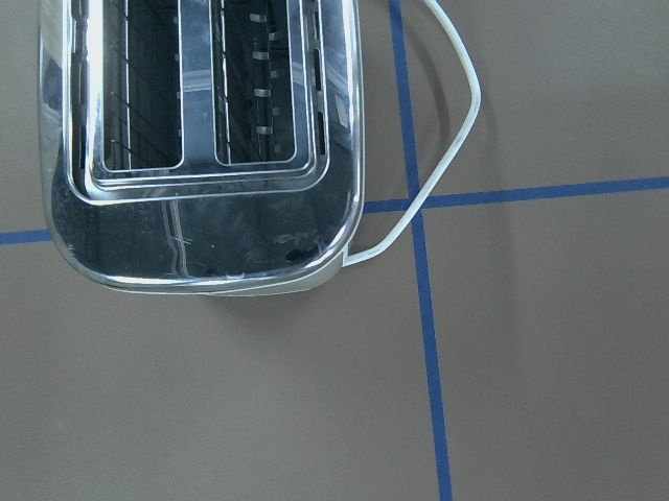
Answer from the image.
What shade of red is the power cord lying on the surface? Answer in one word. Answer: White
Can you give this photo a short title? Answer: Toaster seen from above
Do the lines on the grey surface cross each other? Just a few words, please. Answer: Yes, they cross.
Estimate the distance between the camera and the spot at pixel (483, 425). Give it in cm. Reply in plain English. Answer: It's 38.9 centimetres away.
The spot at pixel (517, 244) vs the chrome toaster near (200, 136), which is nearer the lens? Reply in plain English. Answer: Pretty sure it's the chrome toaster near (200, 136).
